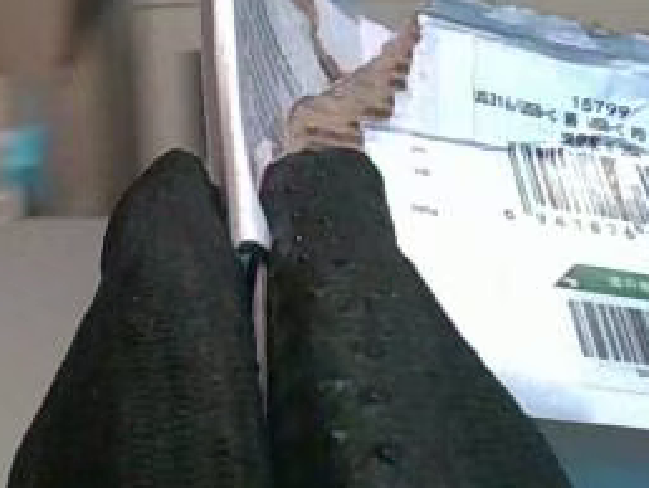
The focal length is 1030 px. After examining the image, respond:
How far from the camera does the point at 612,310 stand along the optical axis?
137 mm

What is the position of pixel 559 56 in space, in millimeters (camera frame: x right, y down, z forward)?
(36, -29, 164)

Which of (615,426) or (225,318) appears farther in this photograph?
(615,426)

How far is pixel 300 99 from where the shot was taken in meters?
0.140

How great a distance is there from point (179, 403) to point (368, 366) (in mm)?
13

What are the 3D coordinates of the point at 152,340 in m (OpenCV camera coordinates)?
(-0.012, 0.006, 0.069)

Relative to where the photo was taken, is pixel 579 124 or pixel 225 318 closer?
pixel 225 318

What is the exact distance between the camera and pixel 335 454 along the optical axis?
0.210ft

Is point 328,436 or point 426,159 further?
point 426,159

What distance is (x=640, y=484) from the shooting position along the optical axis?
0.128 metres

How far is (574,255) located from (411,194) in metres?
0.023

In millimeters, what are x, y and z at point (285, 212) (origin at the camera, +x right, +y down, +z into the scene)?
(-3, -3, 88)

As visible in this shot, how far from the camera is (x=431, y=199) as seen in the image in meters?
0.139

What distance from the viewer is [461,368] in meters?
0.071

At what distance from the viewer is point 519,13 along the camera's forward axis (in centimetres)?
16.7

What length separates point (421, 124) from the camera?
0.485 feet

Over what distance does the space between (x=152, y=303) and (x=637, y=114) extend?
0.109 m

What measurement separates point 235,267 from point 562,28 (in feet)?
0.341

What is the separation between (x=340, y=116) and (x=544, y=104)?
0.035m

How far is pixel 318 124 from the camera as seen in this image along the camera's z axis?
0.137 m
